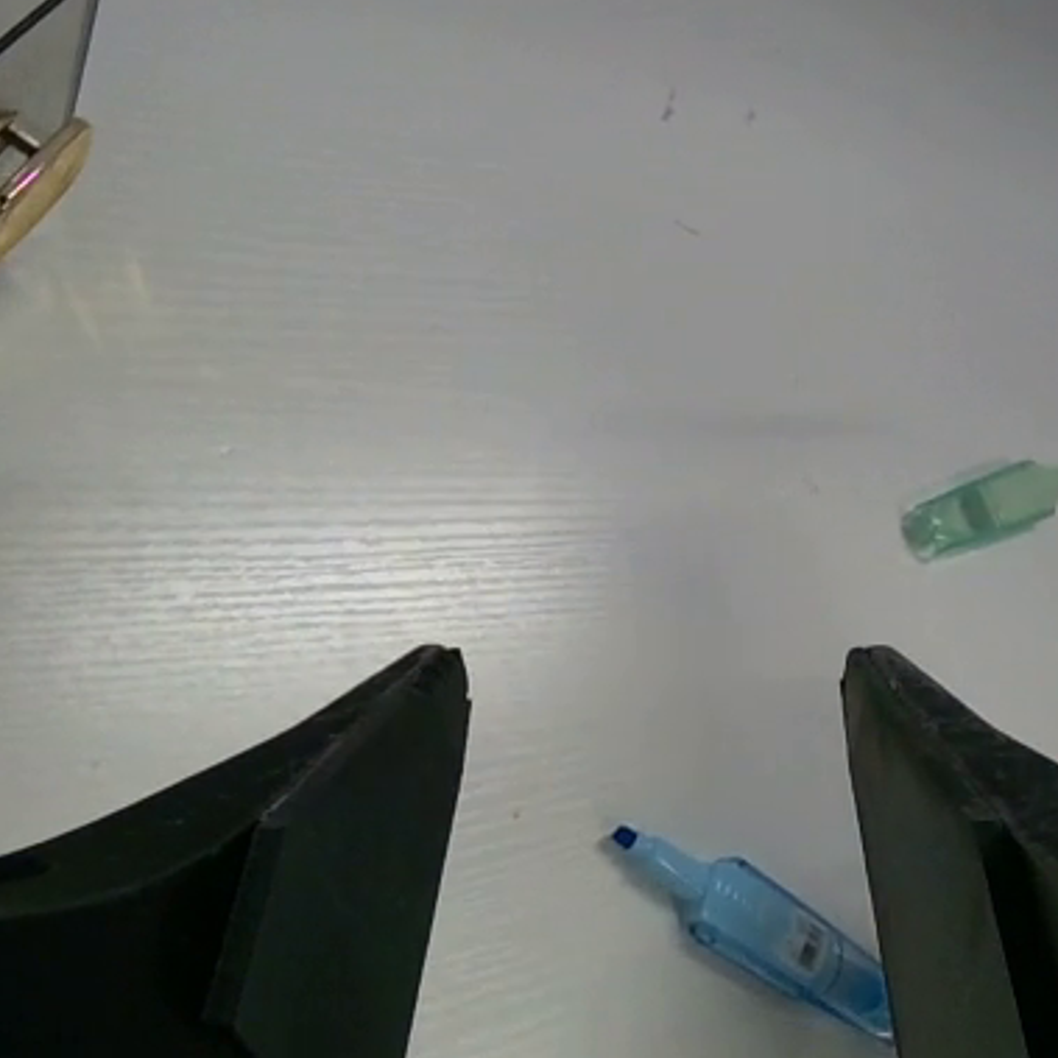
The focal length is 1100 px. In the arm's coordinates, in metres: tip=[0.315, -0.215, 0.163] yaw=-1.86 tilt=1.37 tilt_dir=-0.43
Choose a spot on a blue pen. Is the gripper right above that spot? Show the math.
Blue pen: at (738, 914)
Going straight down, the gripper lands at: (324, 834)
Error right in the picture: about 0.117 m
Error up in the picture: about -0.013 m
Picture right, in the arm's axes = (cos(yaw), sin(yaw)) = (cos(-1.86), sin(-1.86)) = (-0.285, -0.958)
Picture up, in the arm's axes = (-sin(yaw), cos(yaw)) = (0.958, -0.285)
Move = error right * picture right + error up * picture up = 0.117 * (-0.285, -0.958) + (-0.013) * (0.958, -0.285) = (-0.046, -0.108) m
New position = tip + move = (0.315, -0.215) + (-0.046, -0.108) = (0.269, -0.323) m
Distance to move = sqrt((-0.046)^2 + (-0.108)^2) = 0.117 m
Lined up (within 0.02 m)? 0.117 >= 0.02, so no
